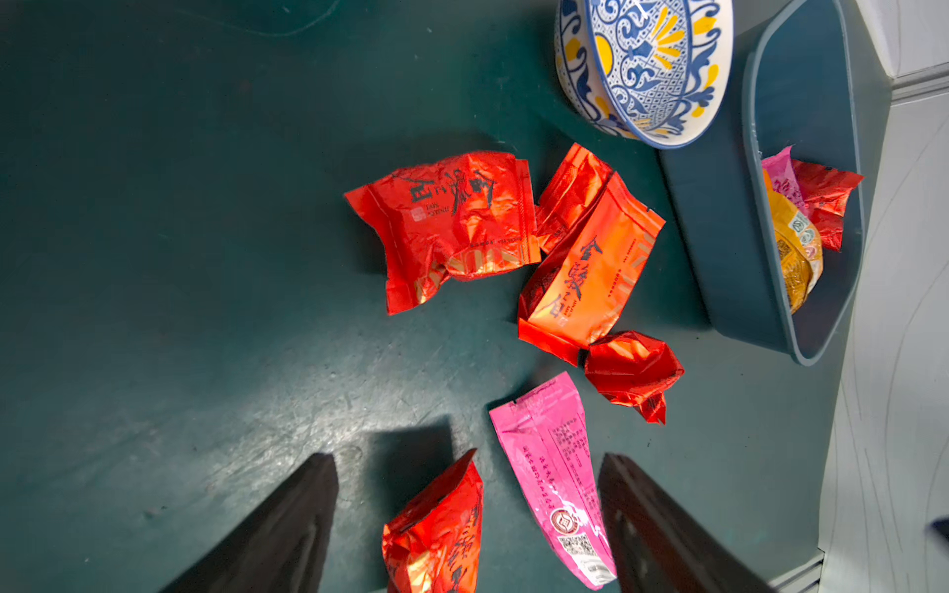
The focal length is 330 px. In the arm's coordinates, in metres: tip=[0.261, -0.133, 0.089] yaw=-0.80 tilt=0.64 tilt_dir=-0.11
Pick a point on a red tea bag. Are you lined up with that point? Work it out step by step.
Red tea bag: at (450, 213)
Spot straight below the gripper: (390, 386)
Offset right in the image ≈ 0.020 m
Offset up in the image ≈ 0.078 m
Image right, in the arm's axes = (cos(yaw), sin(yaw)) = (cos(-0.80), sin(-0.80)) = (0.697, -0.717)
Image up, in the arm's axes = (-sin(yaw), cos(yaw)) = (0.717, 0.697)
Move = offset right × image right + offset up × image up = 0.020 × (0.697, -0.717) + 0.078 × (0.717, 0.697) = (0.070, 0.040) m
Target = tip + move = (0.261, -0.133) + (0.070, 0.040) = (0.331, -0.093) m
Length of the move = √(0.070² + 0.040²) = 0.081 m
Lined up (within 0.02 m)? 0.081 ≥ 0.02, so no
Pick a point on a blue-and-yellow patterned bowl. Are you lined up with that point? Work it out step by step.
Blue-and-yellow patterned bowl: at (644, 56)
Spot straight below the gripper: (390, 386)
Offset right in the image ≈ 0.159 m
Offset up in the image ≈ 0.178 m
Image right, in the arm's axes = (cos(yaw), sin(yaw)) = (cos(-0.80), sin(-0.80)) = (0.697, -0.717)
Image up, in the arm's axes = (-sin(yaw), cos(yaw)) = (0.717, 0.697)
Move = offset right × image right + offset up × image up = 0.159 × (0.697, -0.717) + 0.178 × (0.717, 0.697) = (0.238, 0.010) m
Target = tip + move = (0.261, -0.133) + (0.238, 0.010) = (0.499, -0.123) m
Length of the move = √(0.238² + 0.010²) = 0.238 m
Lined up (within 0.02 m)? 0.238 ≥ 0.02, so no
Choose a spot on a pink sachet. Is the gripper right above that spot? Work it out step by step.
Pink sachet: at (541, 423)
Spot straight below the gripper: (390, 386)
Offset right in the image ≈ 0.084 m
Offset up in the image ≈ -0.031 m
Image right, in the arm's axes = (cos(yaw), sin(yaw)) = (cos(-0.80), sin(-0.80)) = (0.697, -0.717)
Image up, in the arm's axes = (-sin(yaw), cos(yaw)) = (0.717, 0.697)
Move = offset right × image right + offset up × image up = 0.084 × (0.697, -0.717) + (-0.031) × (0.717, 0.697) = (0.036, -0.082) m
Target = tip + move = (0.261, -0.133) + (0.036, -0.082) = (0.297, -0.215) m
Length of the move = √(0.036² + (-0.082)²) = 0.090 m
Lined up (within 0.02 m)? 0.090 ≥ 0.02, so no
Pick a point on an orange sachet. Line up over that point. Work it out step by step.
Orange sachet: at (578, 289)
Spot straight below the gripper: (390, 386)
Offset right in the image ≈ 0.099 m
Offset up in the image ≈ 0.043 m
Image right, in the arm's axes = (cos(yaw), sin(yaw)) = (cos(-0.80), sin(-0.80)) = (0.697, -0.717)
Image up, in the arm's axes = (-sin(yaw), cos(yaw)) = (0.717, 0.697)
Move = offset right × image right + offset up × image up = 0.099 × (0.697, -0.717) + 0.043 × (0.717, 0.697) = (0.100, -0.041) m
Target = tip + move = (0.261, -0.133) + (0.100, -0.041) = (0.361, -0.174) m
Length of the move = √(0.100² + (-0.041)²) = 0.108 m
Lined up before moving (within 0.02 m)? 0.108 ≥ 0.02, so no
